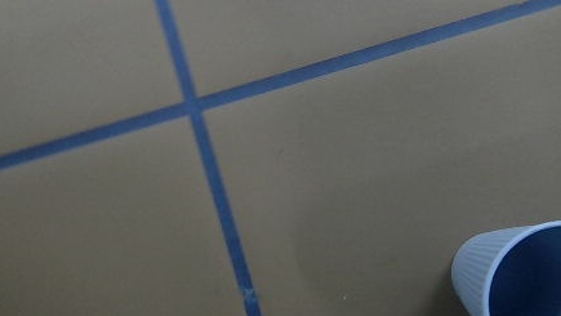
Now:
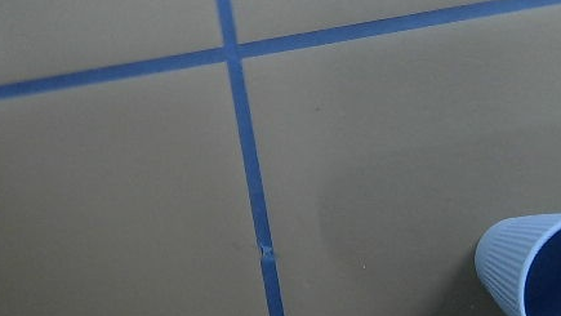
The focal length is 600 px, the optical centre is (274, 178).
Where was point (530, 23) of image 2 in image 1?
[481, 48]
